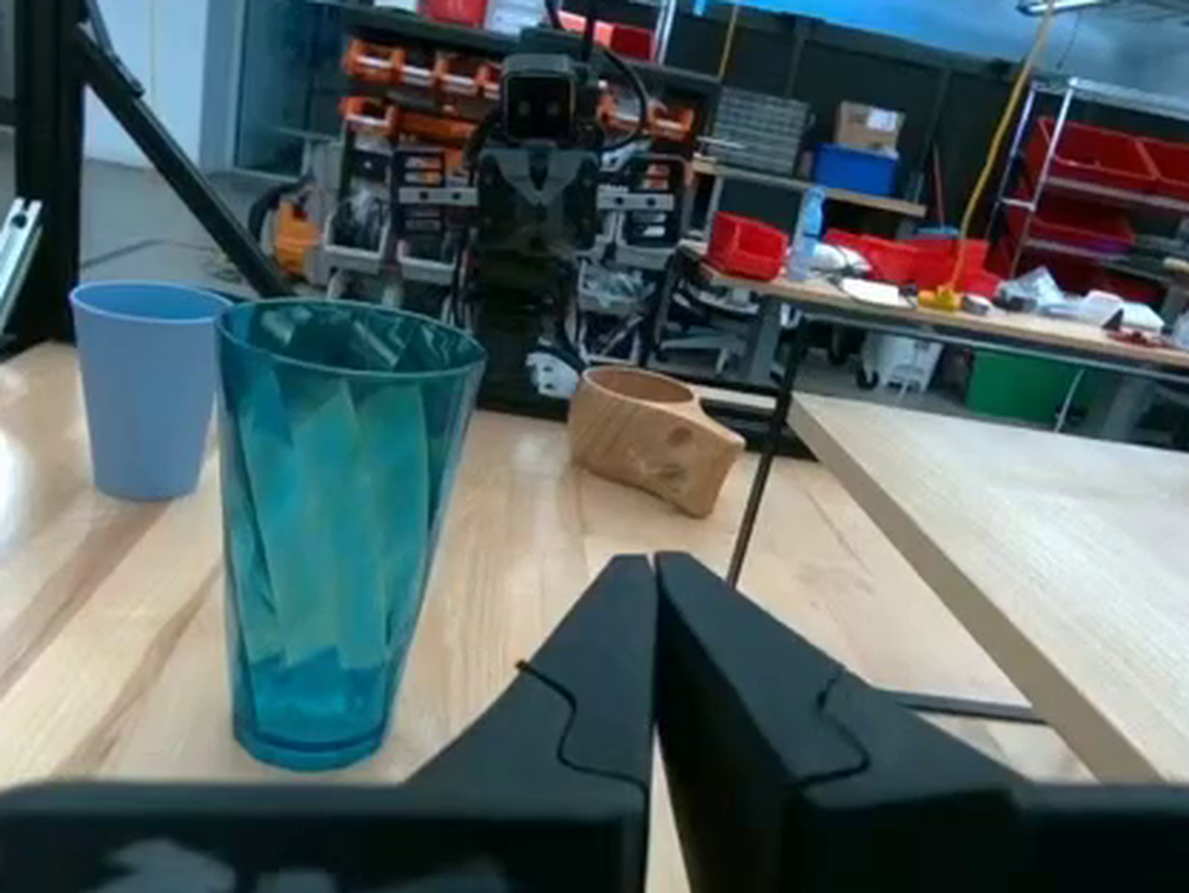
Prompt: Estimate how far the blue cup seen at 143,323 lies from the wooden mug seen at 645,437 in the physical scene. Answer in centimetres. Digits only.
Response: 32.3

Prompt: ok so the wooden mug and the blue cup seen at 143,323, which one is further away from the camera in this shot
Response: wooden mug

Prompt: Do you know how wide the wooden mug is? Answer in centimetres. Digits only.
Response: 12.0

